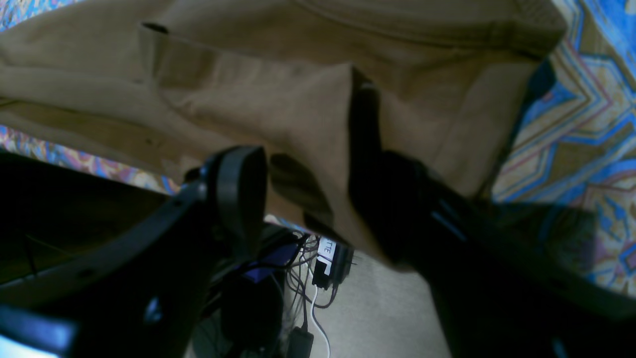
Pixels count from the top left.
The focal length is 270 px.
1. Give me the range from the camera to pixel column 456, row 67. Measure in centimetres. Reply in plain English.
The estimated depth of pixel column 456, row 67 from the camera is 11.6 centimetres.
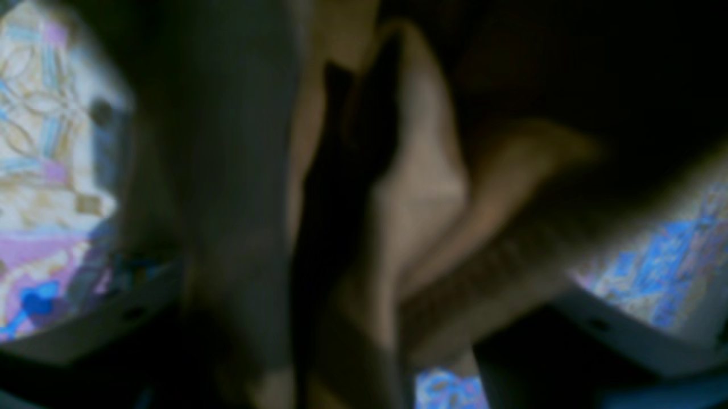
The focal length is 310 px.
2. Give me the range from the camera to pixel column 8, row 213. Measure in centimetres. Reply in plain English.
The estimated depth of pixel column 8, row 213 from the camera is 10.4 centimetres.
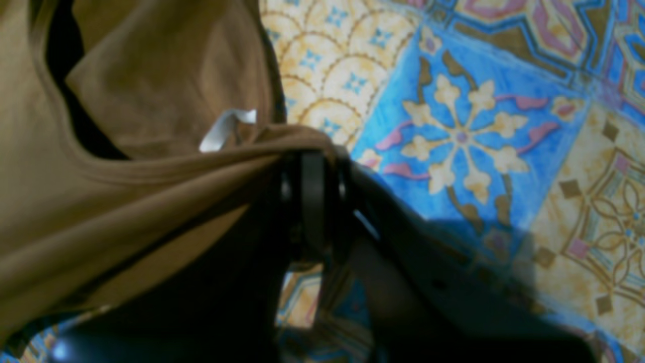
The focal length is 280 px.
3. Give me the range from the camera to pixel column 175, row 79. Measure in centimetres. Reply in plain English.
The estimated depth of pixel column 175, row 79 from the camera is 14.3 centimetres.
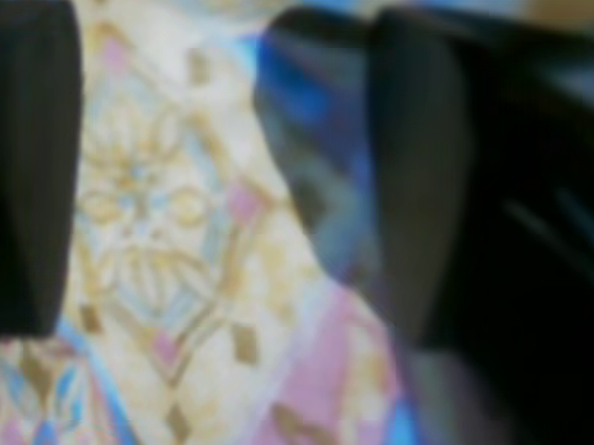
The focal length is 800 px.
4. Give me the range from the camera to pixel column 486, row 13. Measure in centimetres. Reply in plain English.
The estimated depth of pixel column 486, row 13 from the camera is 10.2 centimetres.
